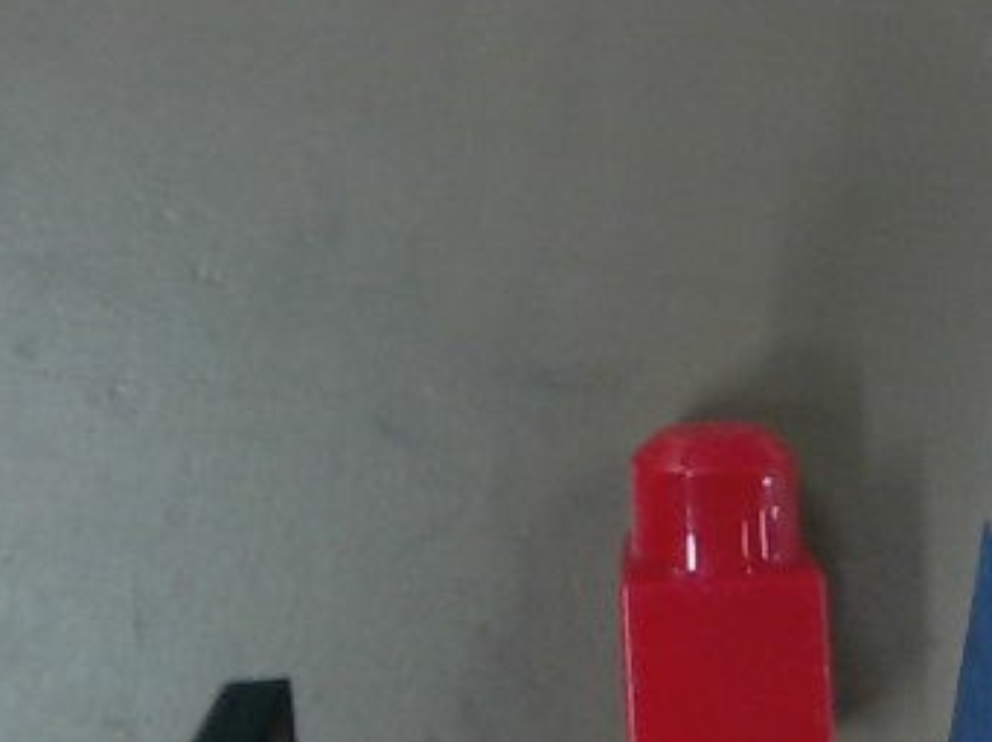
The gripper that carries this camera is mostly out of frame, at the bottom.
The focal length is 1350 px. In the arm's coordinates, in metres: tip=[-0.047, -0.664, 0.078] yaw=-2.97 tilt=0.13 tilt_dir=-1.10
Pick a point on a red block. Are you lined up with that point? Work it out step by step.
Red block: pixel (725, 664)
Spot straight below the gripper: (676, 610)
Offset right in the image ≈ 0.008 m
Offset up in the image ≈ -0.008 m
Image right, in the arm's axes = (cos(yaw), sin(yaw)) = (cos(-2.97), sin(-2.97)) = (-0.985, -0.171)
Image up, in the arm's axes = (-sin(yaw), cos(yaw)) = (0.171, -0.985)
Move = offset right × image right + offset up × image up = 0.008 × (-0.985, -0.171) + (-0.008) × (0.171, -0.985) = (-0.009, 0.007) m
Target = tip + move = (-0.047, -0.664) + (-0.009, 0.007) = (-0.056, -0.657) m
Distance to move = √((-0.009)² + 0.007²) = 0.011 m
Lined up (within 0.02 m)? 0.011 < 0.02, so yes
